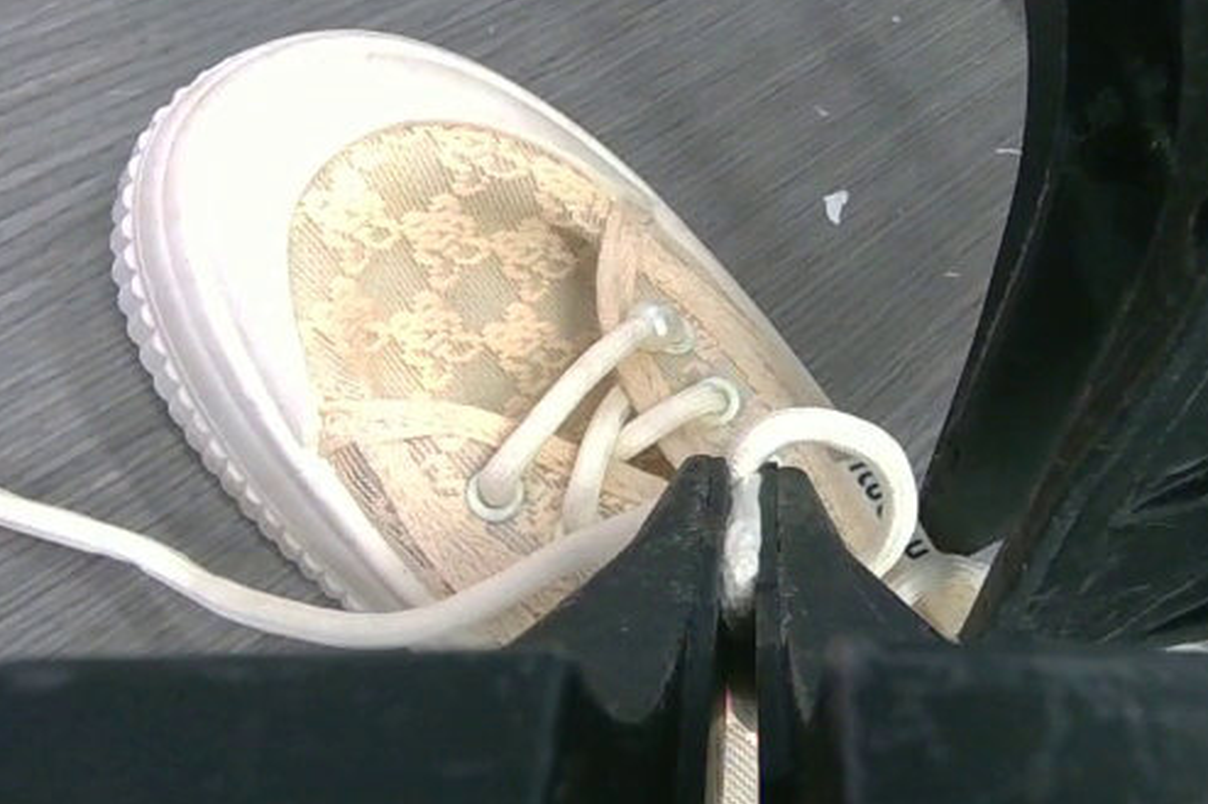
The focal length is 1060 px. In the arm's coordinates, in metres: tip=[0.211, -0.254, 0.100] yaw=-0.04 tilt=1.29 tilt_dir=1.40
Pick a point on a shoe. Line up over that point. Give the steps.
Shoe: pixel (448, 333)
Spot straight below the gripper: (583, 588)
Gap right in the picture: about -0.036 m
Gap up in the picture: about 0.037 m
Picture right, in the arm's axes = (cos(yaw), sin(yaw)) = (cos(-0.04), sin(-0.04)) = (0.999, -0.040)
Picture up, in the arm's axes = (-sin(yaw), cos(yaw)) = (0.040, 0.999)
Move = gap right * picture right + gap up * picture up = -0.036 * (0.999, -0.040) + 0.037 * (0.040, 0.999) = (-0.034, 0.038) m
New position = tip + move = (0.211, -0.254) + (-0.034, 0.038) = (0.177, -0.216) m
Distance to move = sqrt((-0.034)^2 + 0.038^2) = 0.051 m
Lined up before moving (within 0.02 m)? 0.051 >= 0.02, so no
